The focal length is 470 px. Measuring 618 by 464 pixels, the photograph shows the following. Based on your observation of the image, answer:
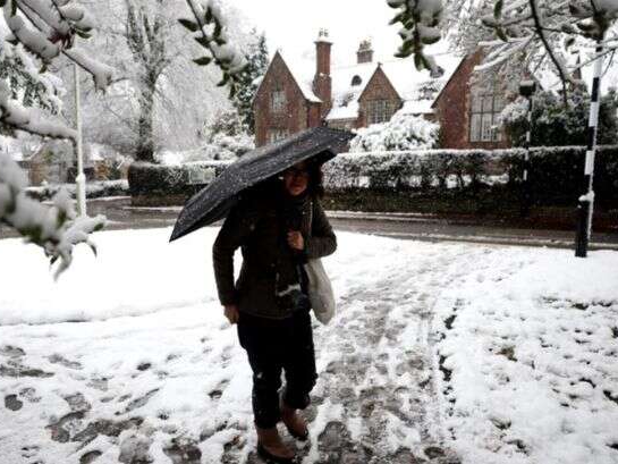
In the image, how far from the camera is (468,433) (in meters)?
3.02

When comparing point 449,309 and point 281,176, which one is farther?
point 449,309

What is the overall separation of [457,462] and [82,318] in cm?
440

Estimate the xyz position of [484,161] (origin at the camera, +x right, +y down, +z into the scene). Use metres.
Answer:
(6.11, -2.45, 16.40)

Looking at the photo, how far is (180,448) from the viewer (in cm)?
292

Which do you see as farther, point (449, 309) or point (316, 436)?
point (449, 309)

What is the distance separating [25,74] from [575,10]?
22.1 feet

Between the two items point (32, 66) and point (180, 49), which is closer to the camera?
point (32, 66)

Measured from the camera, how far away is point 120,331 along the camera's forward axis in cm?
493

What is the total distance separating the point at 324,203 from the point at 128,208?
1018 centimetres

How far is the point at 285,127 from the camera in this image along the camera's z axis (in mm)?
36214

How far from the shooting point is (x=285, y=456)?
278 cm

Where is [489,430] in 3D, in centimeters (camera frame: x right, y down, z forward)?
(116, 128, 304)

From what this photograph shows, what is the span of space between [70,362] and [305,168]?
119 inches

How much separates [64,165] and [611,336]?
4030 cm

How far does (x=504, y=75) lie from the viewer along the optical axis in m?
10.2

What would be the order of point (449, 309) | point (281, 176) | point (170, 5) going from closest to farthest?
point (281, 176) → point (449, 309) → point (170, 5)

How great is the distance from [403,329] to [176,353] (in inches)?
92.0

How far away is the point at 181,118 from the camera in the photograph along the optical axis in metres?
24.3

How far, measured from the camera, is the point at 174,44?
74.7 ft

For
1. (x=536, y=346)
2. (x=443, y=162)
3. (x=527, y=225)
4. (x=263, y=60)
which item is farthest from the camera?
(x=263, y=60)

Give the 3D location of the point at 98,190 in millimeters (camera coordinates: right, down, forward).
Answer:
(-14661, -2920, 32087)

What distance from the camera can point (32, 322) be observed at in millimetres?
5256
